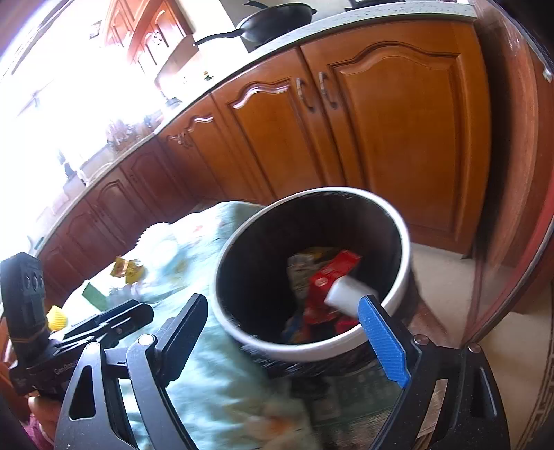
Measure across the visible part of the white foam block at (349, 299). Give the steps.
Real size ≈ 3.8 cm
Edges: (342, 313), (359, 281)
Apparent size = sqrt((359 - 342)^2 + (313 - 281)^2) = 36 px
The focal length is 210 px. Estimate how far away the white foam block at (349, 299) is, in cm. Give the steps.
Distance = focal length * real size / apparent size = 210 * 3.8 / 36 = 22.2 cm
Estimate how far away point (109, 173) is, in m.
1.099
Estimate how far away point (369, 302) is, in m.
0.102
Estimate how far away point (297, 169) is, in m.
0.763
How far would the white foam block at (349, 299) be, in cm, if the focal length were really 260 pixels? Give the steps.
Distance = focal length * real size / apparent size = 260 * 3.8 / 36 = 27.4 cm
